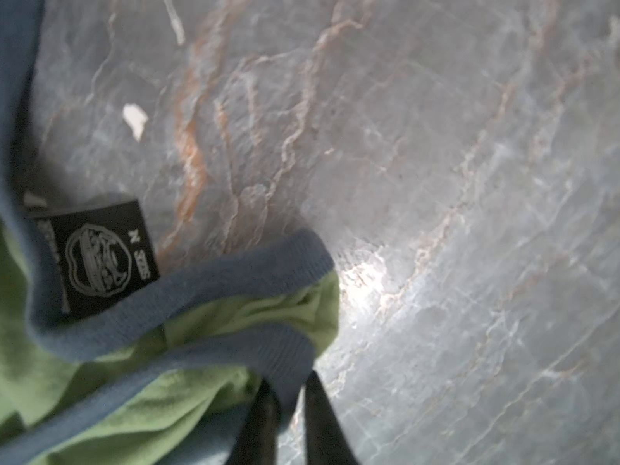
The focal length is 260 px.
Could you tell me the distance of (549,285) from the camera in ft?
0.41

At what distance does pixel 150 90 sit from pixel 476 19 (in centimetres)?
11.6

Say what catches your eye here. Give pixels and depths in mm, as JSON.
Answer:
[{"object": "black neck label", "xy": [104, 262], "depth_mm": 93}]

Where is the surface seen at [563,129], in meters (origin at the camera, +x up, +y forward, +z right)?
(0.038, 0.109, 0.098)

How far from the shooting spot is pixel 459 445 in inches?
5.49

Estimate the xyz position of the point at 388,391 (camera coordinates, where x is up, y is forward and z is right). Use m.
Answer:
(-0.071, 0.127, 0.037)

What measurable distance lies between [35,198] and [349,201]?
0.380ft

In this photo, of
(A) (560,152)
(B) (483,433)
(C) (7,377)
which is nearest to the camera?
(C) (7,377)

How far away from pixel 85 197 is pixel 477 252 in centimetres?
15.7

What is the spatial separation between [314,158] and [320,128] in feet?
0.03

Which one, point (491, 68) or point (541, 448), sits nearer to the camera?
point (491, 68)

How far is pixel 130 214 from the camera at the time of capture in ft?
0.31

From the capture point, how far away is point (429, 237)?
11.2 cm

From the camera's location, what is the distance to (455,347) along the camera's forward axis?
0.13 meters

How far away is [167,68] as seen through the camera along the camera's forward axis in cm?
8.5

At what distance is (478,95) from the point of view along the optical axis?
0.332ft

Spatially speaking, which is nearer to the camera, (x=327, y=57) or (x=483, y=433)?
(x=327, y=57)

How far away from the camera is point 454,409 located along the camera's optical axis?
13.4 centimetres
